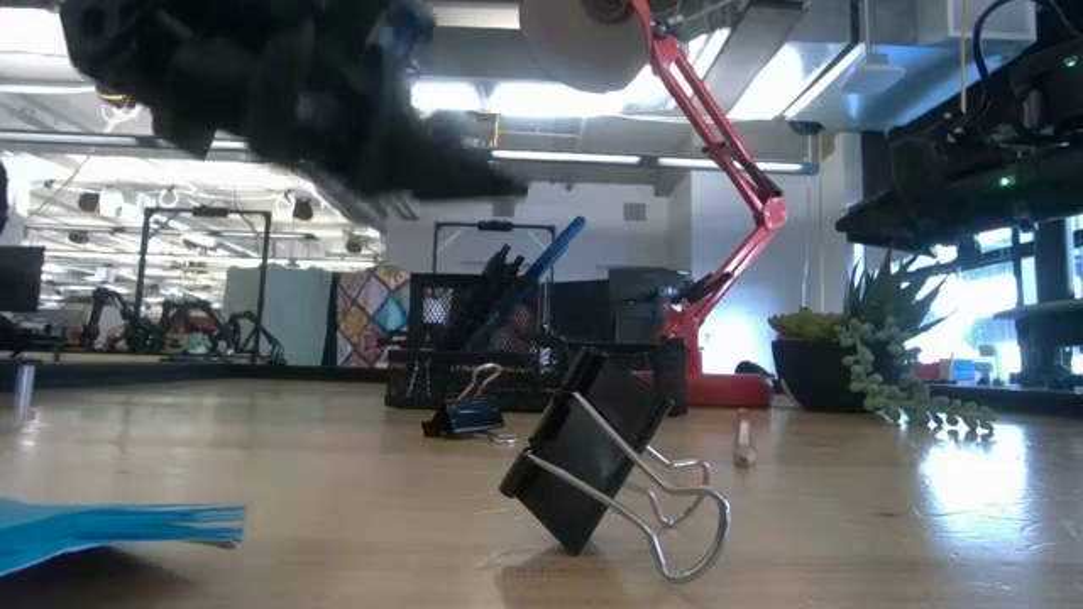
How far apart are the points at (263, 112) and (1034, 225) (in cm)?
57.3
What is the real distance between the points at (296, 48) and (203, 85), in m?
0.12
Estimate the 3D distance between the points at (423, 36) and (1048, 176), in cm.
47.7
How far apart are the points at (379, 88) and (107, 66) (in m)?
0.19
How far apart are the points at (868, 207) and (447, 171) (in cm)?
43.4
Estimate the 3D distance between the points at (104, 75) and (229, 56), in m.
0.08
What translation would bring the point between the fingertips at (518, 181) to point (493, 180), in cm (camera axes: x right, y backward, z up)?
-1.2, 1.8, -0.3
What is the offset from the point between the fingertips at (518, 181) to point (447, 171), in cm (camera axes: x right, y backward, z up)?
-3.5, 2.0, 0.1
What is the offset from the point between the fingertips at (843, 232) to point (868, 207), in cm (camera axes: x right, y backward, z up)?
0.2, 4.1, 1.9
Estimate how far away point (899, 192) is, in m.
0.45
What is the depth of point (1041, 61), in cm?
44.0
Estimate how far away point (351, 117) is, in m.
0.26
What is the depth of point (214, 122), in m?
0.32
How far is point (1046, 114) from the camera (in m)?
0.44
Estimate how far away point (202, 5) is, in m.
0.32
